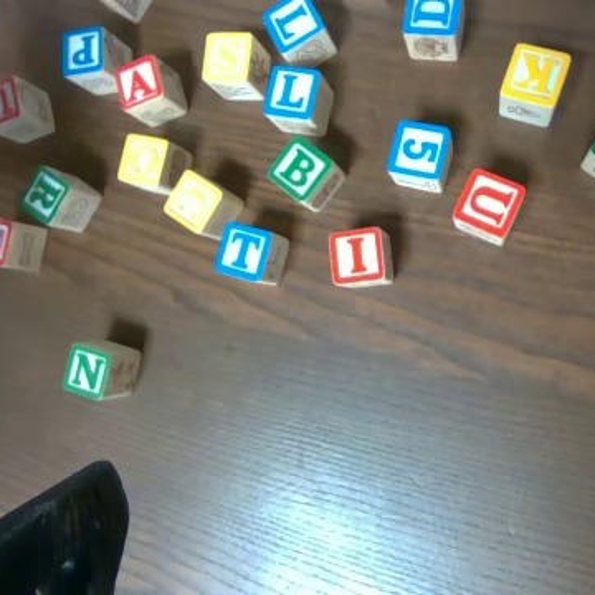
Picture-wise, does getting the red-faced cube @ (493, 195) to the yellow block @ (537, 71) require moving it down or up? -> up
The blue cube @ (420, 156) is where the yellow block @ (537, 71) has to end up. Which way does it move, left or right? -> left
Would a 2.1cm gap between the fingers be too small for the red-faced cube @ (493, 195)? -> yep
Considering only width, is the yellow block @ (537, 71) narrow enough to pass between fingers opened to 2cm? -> nope
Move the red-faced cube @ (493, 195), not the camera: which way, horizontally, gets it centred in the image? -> left
